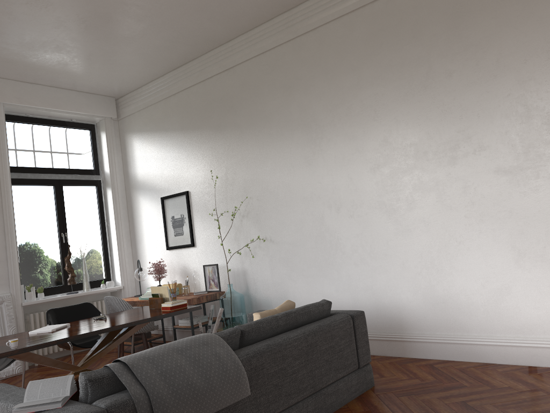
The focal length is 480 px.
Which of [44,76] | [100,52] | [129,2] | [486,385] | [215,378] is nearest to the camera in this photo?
[215,378]

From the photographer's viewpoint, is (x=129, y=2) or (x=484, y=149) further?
(x=129, y=2)

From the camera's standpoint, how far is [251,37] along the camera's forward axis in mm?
5987

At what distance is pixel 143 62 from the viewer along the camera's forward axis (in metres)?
6.60

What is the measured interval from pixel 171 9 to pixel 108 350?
366 centimetres

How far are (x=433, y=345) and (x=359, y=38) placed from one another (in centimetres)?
323

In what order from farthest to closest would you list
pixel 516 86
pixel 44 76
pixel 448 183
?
pixel 44 76 > pixel 448 183 > pixel 516 86

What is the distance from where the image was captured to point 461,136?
4405 millimetres

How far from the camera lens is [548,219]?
3.98 m

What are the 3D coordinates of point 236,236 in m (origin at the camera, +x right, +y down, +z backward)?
(-0.51, 0.26, -6.33)

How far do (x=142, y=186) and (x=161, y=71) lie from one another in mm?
1828

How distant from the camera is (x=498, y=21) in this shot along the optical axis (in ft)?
13.7

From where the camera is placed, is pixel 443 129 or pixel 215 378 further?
pixel 443 129

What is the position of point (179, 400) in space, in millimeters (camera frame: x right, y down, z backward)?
(-503, 962, -2499)

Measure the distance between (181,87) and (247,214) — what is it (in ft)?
7.29

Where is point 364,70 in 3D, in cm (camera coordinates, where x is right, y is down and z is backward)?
(95, -154, -502)

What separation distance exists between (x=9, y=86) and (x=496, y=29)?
6.13 metres

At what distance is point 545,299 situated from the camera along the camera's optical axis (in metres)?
4.01

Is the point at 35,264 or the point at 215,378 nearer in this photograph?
the point at 215,378

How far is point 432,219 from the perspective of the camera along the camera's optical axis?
4.62 m

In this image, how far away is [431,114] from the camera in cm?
458

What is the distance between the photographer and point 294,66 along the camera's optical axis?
5.61 m

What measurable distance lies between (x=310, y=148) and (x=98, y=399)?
3.77 meters
